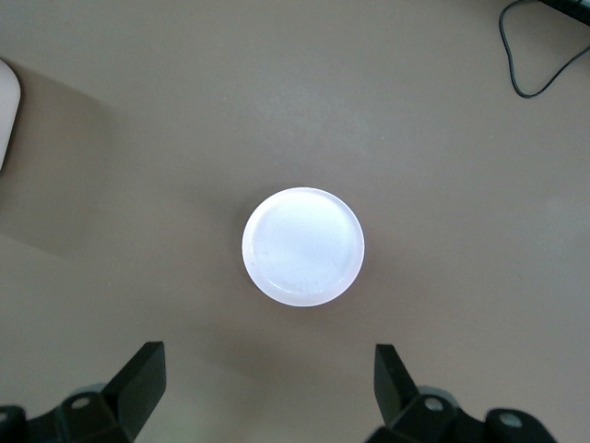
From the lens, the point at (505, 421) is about 95 mm away.
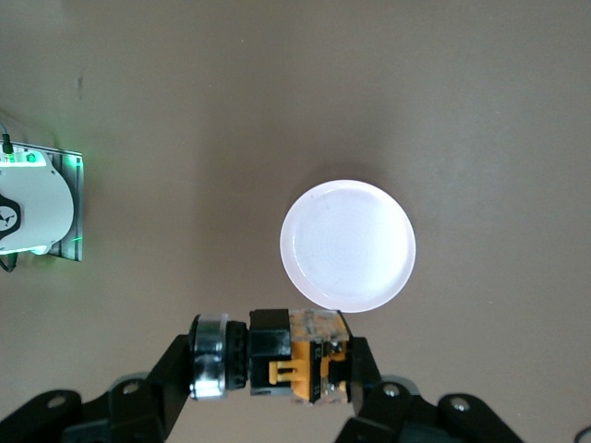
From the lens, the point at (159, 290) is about 605 mm away.
